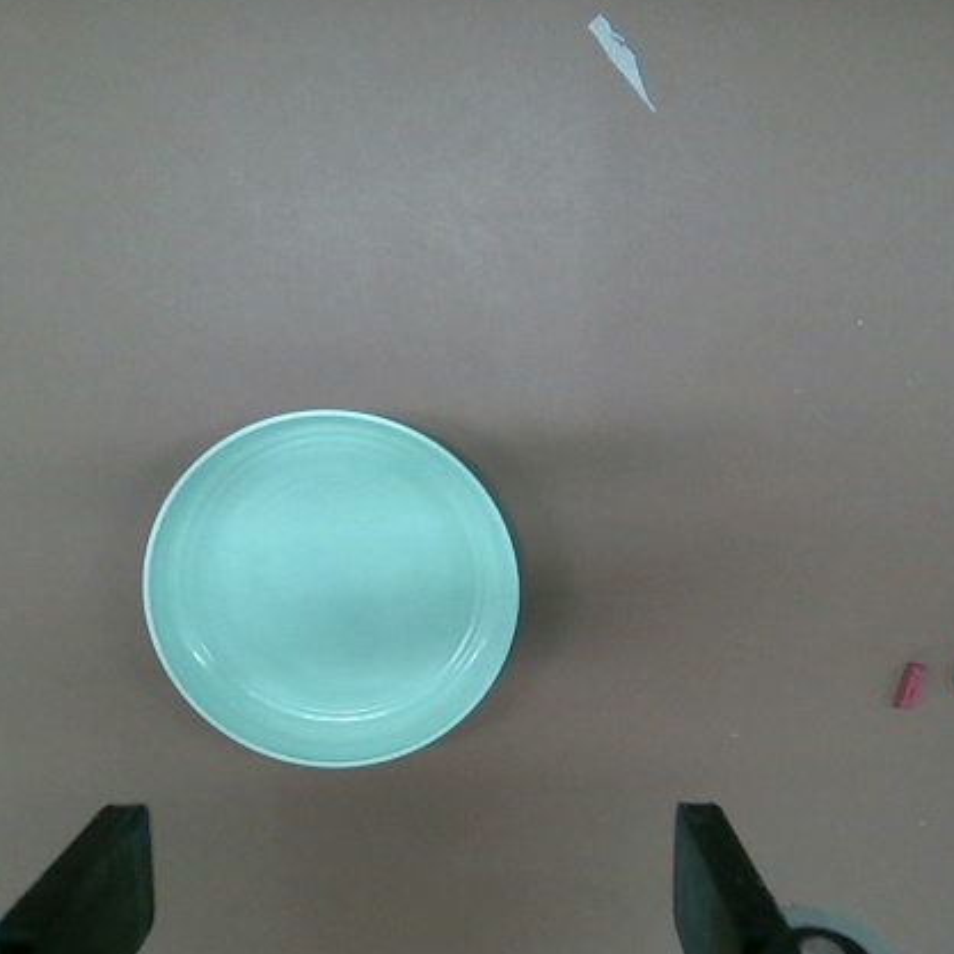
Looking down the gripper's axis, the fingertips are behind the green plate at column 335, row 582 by 0.324 m.
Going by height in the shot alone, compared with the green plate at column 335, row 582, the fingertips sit lower.
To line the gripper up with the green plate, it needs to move 0.065 m left.
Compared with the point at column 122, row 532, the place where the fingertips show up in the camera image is lower.
